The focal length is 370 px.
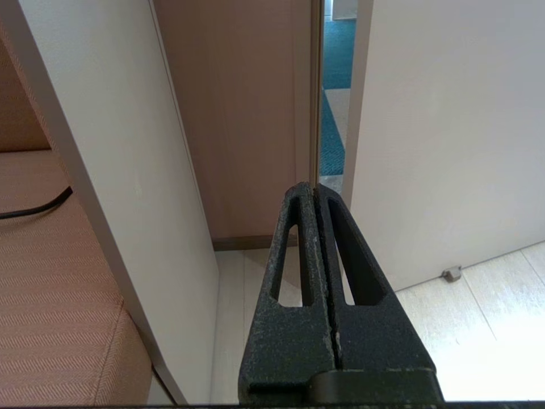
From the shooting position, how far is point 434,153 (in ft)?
2.15

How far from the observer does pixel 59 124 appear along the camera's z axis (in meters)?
0.34

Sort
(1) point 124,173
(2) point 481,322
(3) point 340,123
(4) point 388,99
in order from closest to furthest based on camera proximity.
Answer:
(1) point 124,173, (4) point 388,99, (2) point 481,322, (3) point 340,123

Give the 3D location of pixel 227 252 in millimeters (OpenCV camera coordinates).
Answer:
(-130, 141, 1085)

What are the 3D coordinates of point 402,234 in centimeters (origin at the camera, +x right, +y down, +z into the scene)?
(28.4, 6.6, 79.2)

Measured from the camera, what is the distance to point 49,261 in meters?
0.53

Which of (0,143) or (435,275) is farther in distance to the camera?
(435,275)

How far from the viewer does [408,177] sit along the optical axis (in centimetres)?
68.1

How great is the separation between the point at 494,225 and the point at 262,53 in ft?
2.23

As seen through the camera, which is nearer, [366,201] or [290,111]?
[366,201]

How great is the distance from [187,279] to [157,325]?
0.18 metres

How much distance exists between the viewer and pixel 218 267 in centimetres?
104.8

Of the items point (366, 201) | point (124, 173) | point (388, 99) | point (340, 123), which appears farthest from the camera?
point (340, 123)

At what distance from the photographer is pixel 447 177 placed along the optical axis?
711 mm

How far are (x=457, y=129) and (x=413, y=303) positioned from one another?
47.1 cm

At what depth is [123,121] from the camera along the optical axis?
46.9 cm

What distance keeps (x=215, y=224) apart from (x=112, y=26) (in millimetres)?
685

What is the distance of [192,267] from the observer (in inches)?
29.57

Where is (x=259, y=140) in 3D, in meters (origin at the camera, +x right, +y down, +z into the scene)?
(-0.033, -0.162, 0.928)

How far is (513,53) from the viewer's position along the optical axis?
0.56 metres

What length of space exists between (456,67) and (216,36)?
0.47 m

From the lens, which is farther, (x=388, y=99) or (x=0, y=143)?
(x=0, y=143)

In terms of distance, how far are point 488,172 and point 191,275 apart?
636 mm
